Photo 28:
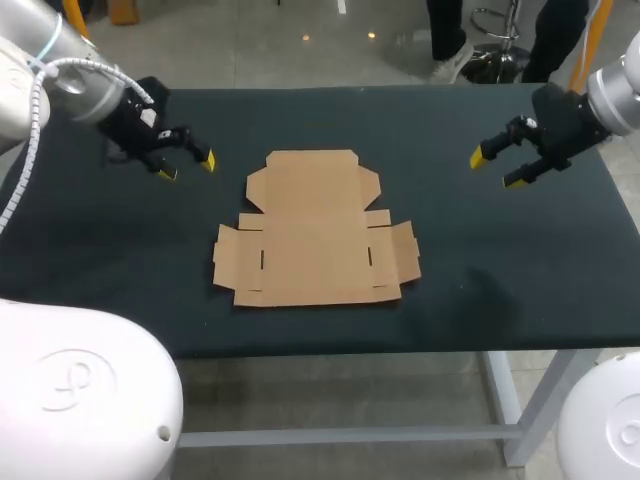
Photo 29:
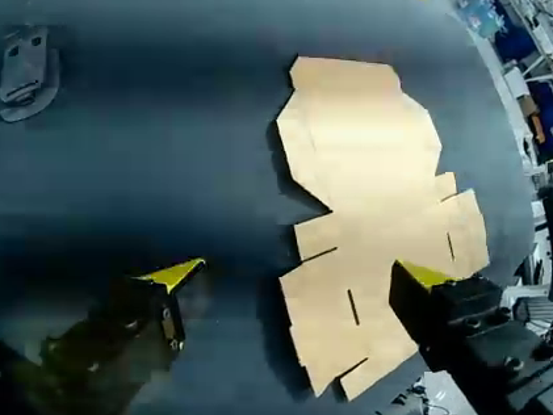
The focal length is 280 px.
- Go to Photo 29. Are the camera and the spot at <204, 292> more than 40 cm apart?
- No
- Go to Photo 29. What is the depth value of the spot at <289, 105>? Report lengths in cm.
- Approximately 27.3 cm
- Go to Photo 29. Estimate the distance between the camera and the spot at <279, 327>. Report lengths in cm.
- Approximately 24.4 cm
